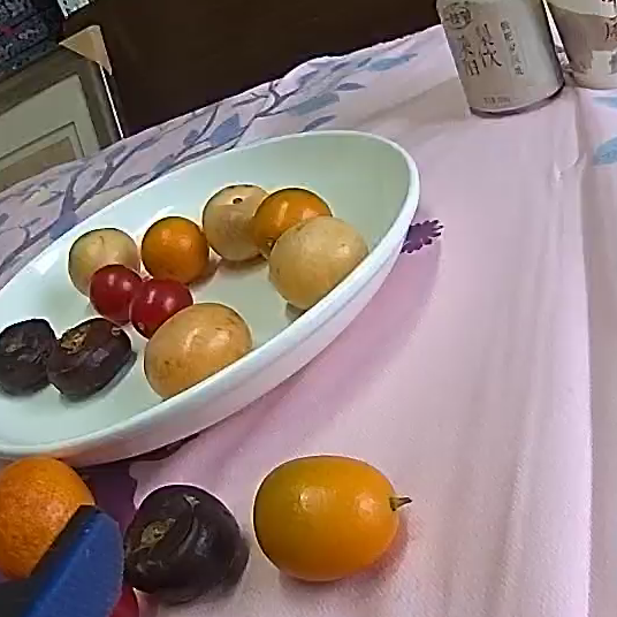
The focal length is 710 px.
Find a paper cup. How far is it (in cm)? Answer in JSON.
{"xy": [596, 9], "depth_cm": 36.6}
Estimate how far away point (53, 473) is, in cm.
21.6
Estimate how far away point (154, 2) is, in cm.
114.1
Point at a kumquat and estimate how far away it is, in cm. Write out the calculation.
Pixel: (328, 518)
Edges: (253, 514), (401, 525)
Span in pixels = sqrt((401 - 253)^2 + (525 - 514)^2) = 148 px
Physical span: about 4.1 cm
Depth = focal length * physical span / span in pixels = 710 * 4.1 / 148 = 19.7 cm
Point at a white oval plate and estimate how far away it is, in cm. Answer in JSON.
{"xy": [372, 182], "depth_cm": 34.7}
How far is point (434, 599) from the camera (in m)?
0.177
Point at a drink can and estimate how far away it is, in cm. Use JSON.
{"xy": [496, 35], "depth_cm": 38.9}
